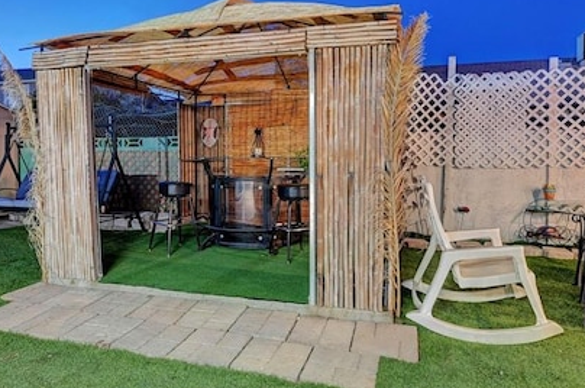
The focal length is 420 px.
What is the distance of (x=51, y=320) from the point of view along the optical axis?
3.16m

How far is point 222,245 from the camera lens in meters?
5.39

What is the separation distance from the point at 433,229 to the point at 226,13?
2.37 meters

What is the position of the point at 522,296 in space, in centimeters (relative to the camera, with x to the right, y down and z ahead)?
(188, 82, 368)

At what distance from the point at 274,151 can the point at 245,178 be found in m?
1.66

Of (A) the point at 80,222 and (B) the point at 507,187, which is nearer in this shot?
(A) the point at 80,222

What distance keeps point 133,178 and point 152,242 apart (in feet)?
7.36

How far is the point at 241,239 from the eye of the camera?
5.38 meters

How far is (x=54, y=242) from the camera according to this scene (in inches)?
157

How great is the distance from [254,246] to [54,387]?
3.10m

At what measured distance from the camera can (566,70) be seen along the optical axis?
5213 mm

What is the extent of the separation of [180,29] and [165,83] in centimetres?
265

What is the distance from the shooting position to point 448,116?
5.71 m

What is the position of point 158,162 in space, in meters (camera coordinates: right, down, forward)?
(-2.49, -0.59, 7.71)

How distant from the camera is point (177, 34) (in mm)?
3543

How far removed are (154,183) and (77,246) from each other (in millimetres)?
3613

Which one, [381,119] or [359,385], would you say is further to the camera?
[381,119]

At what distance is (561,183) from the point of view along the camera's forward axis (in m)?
5.38

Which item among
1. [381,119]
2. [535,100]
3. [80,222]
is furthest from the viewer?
[535,100]

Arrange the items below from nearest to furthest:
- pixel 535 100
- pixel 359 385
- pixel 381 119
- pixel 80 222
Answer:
pixel 359 385
pixel 381 119
pixel 80 222
pixel 535 100

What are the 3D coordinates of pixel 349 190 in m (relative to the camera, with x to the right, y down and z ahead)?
(0.42, -0.04, 3.20)

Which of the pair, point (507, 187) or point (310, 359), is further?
point (507, 187)

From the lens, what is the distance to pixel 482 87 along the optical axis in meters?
5.61
